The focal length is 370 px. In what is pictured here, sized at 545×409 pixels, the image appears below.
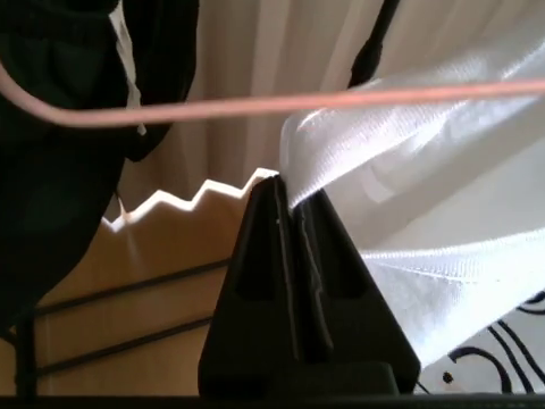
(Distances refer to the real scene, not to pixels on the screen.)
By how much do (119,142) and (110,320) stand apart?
737mm

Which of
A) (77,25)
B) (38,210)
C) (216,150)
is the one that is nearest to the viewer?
(77,25)

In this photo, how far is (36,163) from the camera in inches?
14.00

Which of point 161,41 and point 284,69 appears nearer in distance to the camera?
point 161,41

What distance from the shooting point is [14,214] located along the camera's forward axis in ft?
1.207

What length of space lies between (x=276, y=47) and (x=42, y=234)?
2.225ft

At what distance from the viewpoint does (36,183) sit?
0.371 meters

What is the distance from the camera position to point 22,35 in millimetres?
272

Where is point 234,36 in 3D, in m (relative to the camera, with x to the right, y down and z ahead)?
(-0.087, -0.376, 0.827)

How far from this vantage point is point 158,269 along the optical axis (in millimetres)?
1130

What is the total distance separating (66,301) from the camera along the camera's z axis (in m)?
1.035

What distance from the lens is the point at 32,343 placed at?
0.959 meters

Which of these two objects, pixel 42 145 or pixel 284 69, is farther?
pixel 284 69

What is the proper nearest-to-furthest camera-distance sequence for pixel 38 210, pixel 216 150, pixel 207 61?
pixel 38 210, pixel 207 61, pixel 216 150

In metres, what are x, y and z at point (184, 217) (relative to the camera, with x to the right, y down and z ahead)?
(-0.299, 0.044, 1.239)

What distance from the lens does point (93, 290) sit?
1.065 metres

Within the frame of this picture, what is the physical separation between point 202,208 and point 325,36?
0.668 meters

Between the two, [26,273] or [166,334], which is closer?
[26,273]

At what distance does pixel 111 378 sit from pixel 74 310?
0.224 meters

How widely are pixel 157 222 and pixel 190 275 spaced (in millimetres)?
223

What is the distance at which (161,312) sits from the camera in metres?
1.058

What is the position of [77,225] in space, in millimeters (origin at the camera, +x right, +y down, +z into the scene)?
(-255, 27, 472)

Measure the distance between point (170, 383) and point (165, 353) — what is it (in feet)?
0.255
